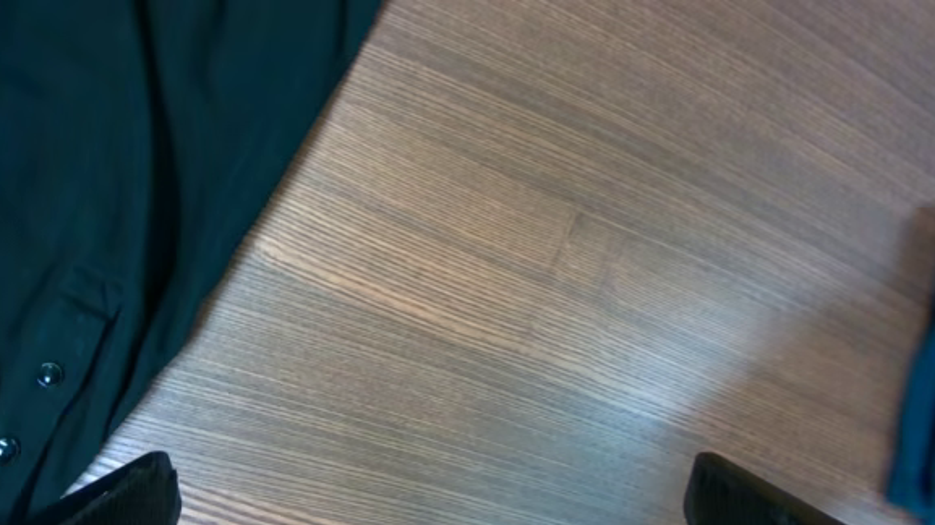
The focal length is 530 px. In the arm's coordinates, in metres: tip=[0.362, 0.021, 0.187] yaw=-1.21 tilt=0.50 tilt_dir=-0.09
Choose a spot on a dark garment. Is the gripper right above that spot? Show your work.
Dark garment: at (117, 114)
Going straight down, the gripper lands at: (350, 350)
Offset right in the image ~ -0.113 m
Offset up in the image ~ 0.115 m
Image right, in the arm's axes = (cos(yaw), sin(yaw)) = (cos(-1.21), sin(-1.21)) = (0.353, -0.936)
Image up, in the arm's axes = (-sin(yaw), cos(yaw)) = (0.936, 0.353)
Move = offset right * image right + offset up * image up = -0.113 * (0.353, -0.936) + 0.115 * (0.936, 0.353) = (0.068, 0.146) m
Target = tip + move = (0.362, 0.021) + (0.068, 0.146) = (0.430, 0.167) m
Distance to move = sqrt(0.068**2 + 0.146**2) = 0.161 m
Lined up (within 0.02 m)? 0.161 >= 0.02, so no
